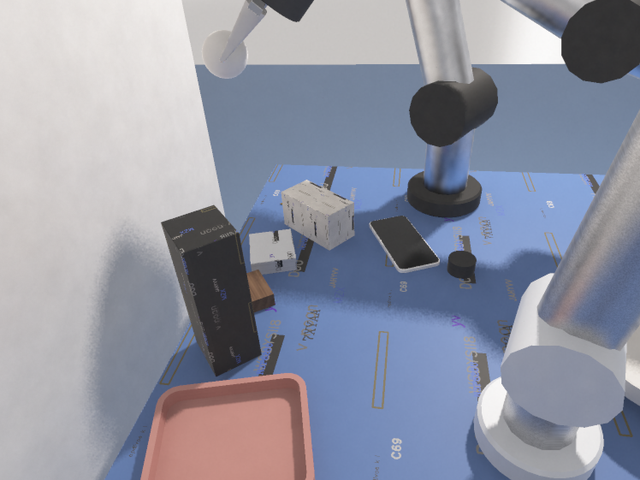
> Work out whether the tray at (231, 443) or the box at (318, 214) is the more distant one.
The box.
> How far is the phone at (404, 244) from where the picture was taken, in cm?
Approximately 81.3 cm.
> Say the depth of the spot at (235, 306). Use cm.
Approximately 56.9 cm.
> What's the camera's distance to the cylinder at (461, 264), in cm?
Approximately 73.4 cm.
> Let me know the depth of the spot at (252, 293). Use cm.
Approximately 70.6 cm.
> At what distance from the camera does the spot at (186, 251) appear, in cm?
Approximately 49.6 cm.
